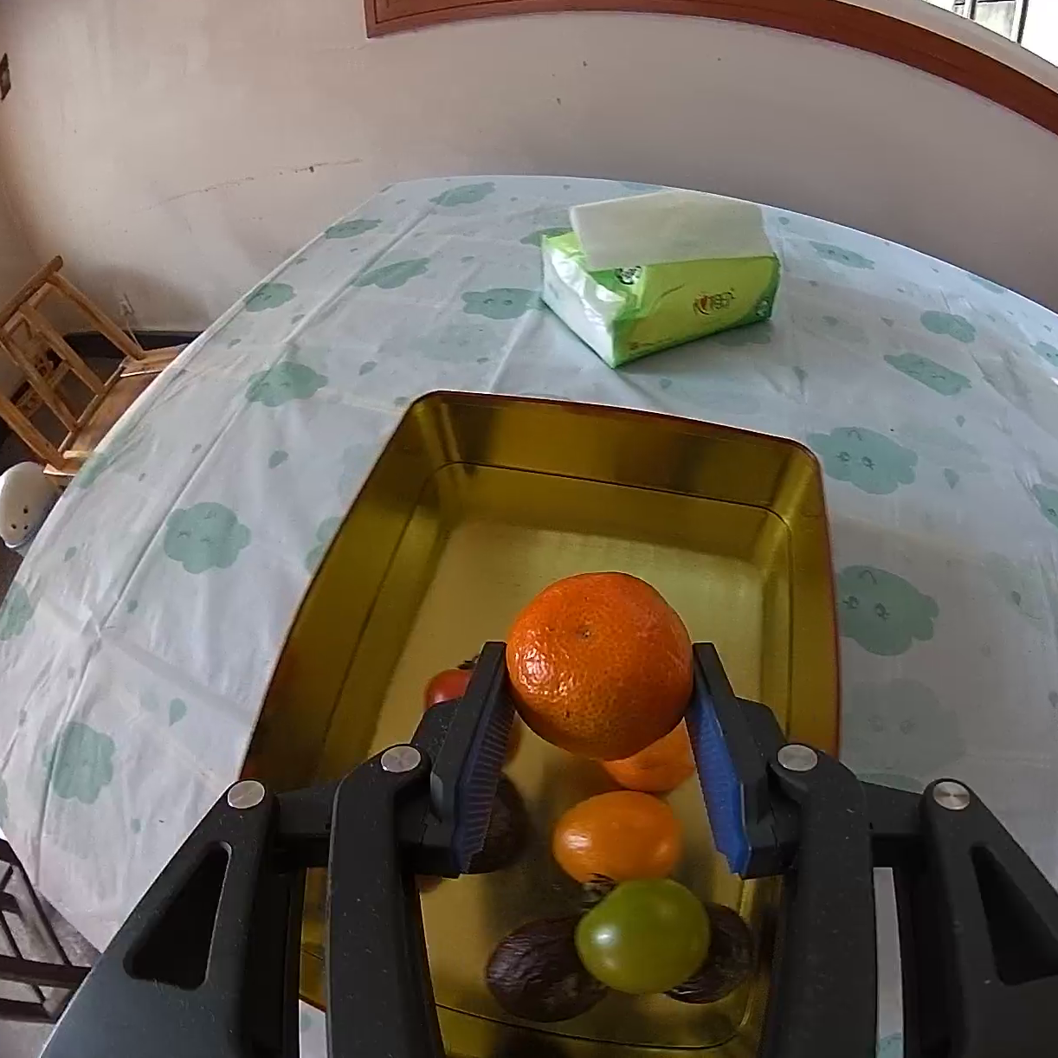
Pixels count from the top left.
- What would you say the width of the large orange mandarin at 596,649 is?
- The large orange mandarin at 596,649 measures 3.6 cm across.
